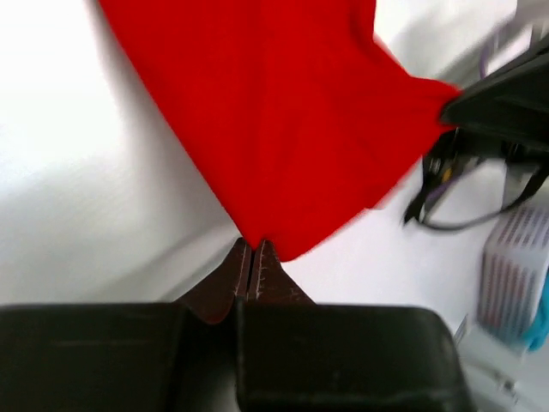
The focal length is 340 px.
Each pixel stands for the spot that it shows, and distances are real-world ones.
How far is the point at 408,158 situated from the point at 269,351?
0.267 m

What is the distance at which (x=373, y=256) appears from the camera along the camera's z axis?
362mm

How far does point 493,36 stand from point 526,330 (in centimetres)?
57.9

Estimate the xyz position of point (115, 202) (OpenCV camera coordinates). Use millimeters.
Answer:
(-76, -4, 167)

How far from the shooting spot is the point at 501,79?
22.6 cm

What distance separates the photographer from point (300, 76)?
0.225 metres

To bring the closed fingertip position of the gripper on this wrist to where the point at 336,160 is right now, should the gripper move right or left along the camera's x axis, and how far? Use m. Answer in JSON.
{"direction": "right", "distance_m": 0.056}

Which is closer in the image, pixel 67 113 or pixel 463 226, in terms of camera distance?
pixel 67 113

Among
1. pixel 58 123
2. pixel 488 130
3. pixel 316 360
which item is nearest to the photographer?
pixel 316 360

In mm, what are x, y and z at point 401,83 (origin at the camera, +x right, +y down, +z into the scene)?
(103, -96, 257)

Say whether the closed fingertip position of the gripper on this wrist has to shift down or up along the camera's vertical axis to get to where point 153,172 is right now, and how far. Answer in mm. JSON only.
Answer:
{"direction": "up", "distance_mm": 36}

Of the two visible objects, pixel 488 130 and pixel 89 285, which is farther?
pixel 488 130

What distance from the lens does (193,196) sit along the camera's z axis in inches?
7.78

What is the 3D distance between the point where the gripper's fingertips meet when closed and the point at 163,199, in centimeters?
6.7

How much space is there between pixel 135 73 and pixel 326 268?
0.221 m

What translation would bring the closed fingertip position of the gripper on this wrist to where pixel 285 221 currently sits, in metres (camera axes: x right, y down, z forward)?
(0.017, -0.008, 0.077)

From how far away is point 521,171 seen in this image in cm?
35.4

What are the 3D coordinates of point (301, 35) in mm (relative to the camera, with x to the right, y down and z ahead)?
(22, -113, 219)

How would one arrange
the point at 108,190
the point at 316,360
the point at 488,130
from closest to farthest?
1. the point at 316,360
2. the point at 108,190
3. the point at 488,130

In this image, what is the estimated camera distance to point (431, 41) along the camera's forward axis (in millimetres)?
348

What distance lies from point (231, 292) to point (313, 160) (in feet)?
0.549

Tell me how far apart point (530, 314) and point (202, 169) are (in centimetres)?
76.4

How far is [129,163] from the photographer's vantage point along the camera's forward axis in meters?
0.168

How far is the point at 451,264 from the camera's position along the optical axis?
562 millimetres

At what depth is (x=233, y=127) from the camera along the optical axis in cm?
19.9

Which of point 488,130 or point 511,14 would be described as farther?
point 511,14

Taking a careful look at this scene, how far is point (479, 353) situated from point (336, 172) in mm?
750
